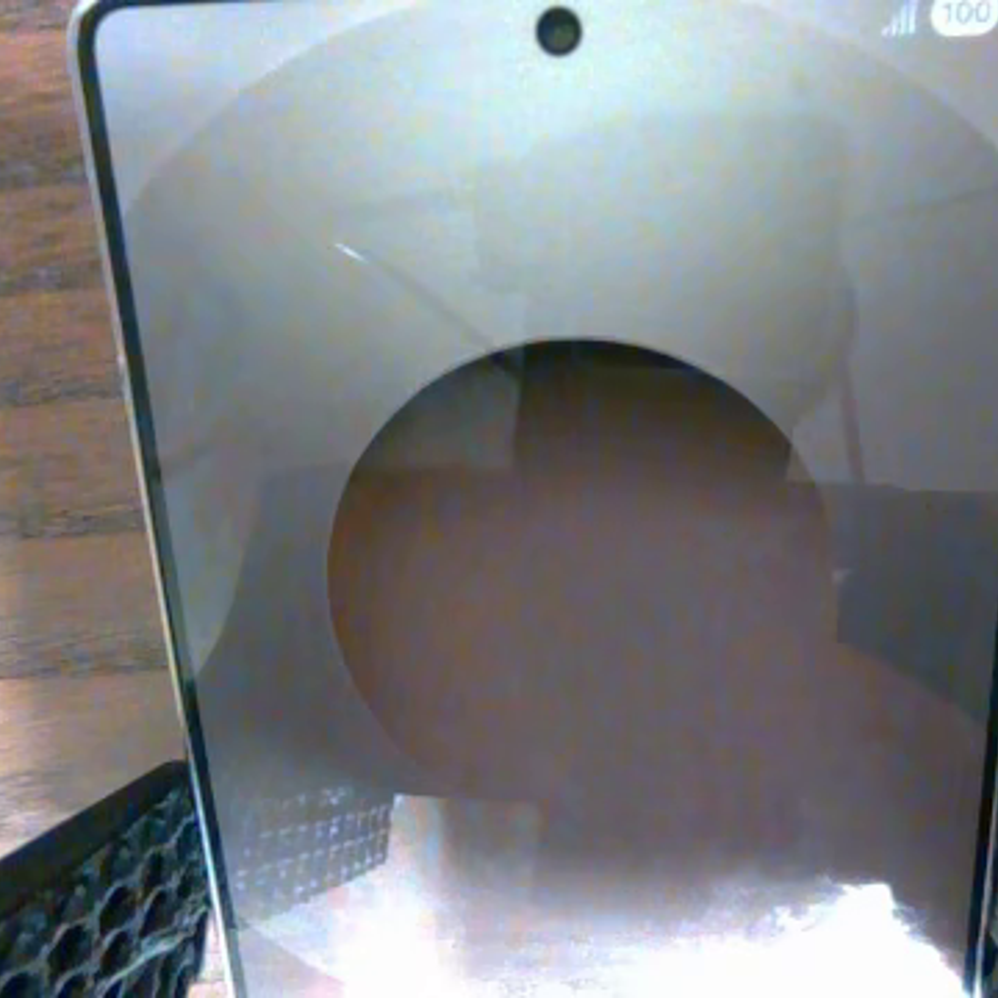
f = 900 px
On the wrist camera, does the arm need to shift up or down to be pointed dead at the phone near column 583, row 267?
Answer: up
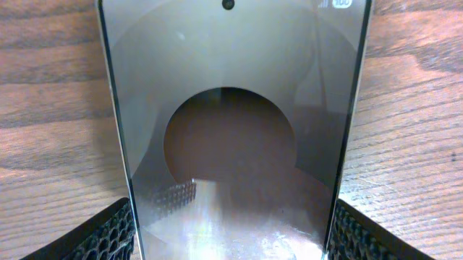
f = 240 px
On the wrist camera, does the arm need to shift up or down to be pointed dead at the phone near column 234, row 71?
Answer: up
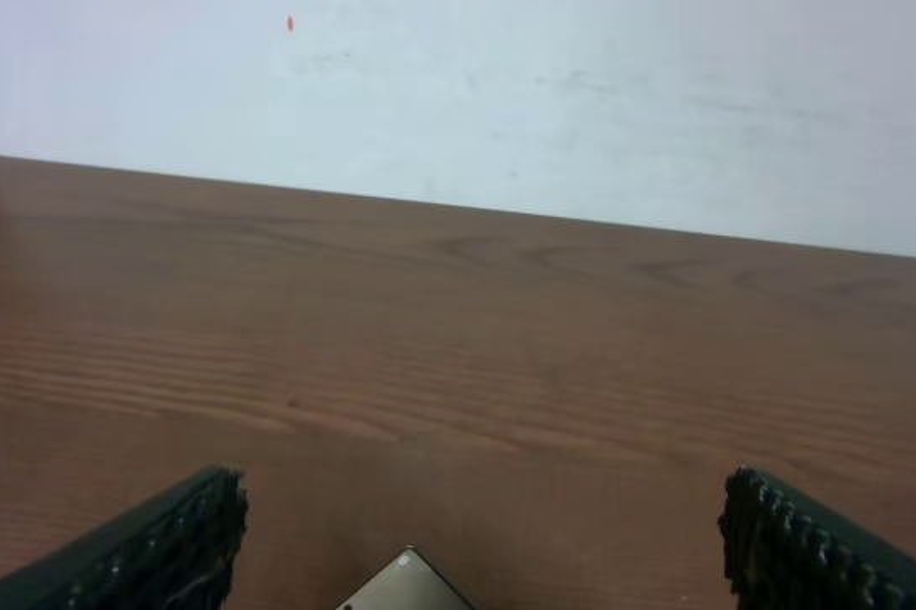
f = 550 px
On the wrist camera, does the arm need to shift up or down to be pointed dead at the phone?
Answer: down
